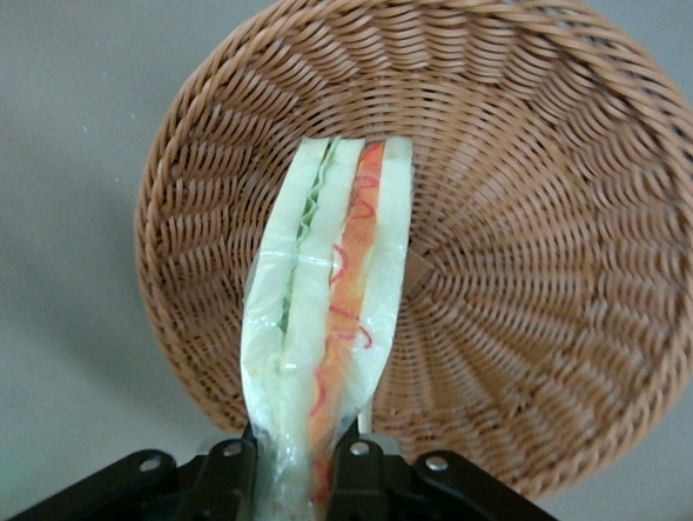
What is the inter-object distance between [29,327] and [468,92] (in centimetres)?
36.1

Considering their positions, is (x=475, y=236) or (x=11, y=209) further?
(x=11, y=209)

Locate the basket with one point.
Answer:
(529,225)

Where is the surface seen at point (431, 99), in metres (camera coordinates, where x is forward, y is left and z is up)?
(0.245, -0.045, 0.086)

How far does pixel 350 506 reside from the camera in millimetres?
88

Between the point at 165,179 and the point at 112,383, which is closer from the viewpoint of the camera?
the point at 165,179

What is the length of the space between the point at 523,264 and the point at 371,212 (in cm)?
12.5

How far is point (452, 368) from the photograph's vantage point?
0.943ft

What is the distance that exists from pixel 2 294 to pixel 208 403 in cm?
20.4

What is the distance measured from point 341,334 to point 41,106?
10.99 inches

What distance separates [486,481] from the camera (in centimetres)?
10.2

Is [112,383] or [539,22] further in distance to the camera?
[112,383]

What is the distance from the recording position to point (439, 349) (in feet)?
0.936

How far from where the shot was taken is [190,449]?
362mm

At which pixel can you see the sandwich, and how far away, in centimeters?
(330, 313), 14.4 centimeters

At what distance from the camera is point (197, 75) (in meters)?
0.218

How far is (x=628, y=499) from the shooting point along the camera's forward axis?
30.6cm

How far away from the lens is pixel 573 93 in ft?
0.683

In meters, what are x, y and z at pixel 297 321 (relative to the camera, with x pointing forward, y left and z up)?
(0.142, 0.015, -0.019)
